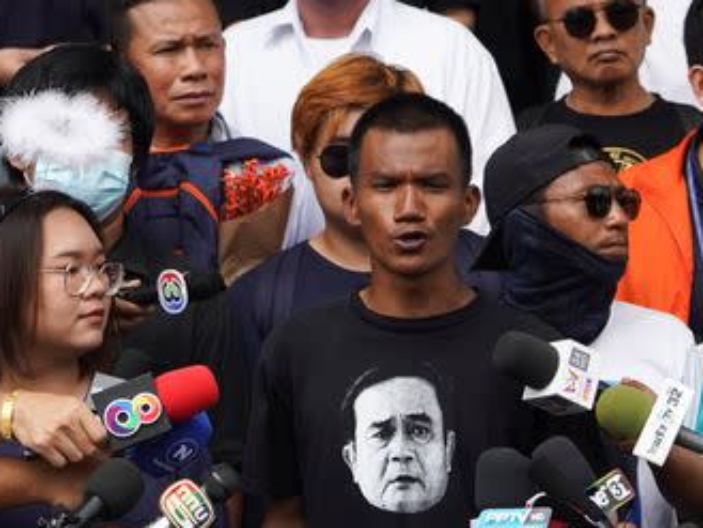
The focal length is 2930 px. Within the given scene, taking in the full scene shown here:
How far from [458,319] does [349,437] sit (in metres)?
0.38

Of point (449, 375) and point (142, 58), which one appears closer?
point (449, 375)

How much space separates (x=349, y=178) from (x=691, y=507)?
1.21m

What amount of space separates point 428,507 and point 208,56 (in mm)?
1993

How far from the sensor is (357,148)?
6917 mm

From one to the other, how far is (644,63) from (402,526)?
279cm

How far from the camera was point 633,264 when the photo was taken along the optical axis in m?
7.61

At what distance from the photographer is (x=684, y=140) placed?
26.3ft

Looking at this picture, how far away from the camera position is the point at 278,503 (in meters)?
6.56

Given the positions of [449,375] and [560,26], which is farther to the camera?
[560,26]

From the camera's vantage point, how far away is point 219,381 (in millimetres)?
7032

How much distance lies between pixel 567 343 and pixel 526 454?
22.6 inches

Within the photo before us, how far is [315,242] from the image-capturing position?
24.0ft

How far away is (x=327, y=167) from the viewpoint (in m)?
7.32

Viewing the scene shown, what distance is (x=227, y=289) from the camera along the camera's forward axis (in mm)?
7340

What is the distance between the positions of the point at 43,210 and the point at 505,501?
162cm

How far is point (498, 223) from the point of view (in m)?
7.17

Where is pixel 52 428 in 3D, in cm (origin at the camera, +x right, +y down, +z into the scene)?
(-63, 34, 614)

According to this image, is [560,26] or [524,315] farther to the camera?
[560,26]

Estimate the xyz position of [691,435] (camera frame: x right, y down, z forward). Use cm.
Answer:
(64, 32, 557)

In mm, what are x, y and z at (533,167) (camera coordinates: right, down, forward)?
(443, -234, 7142)
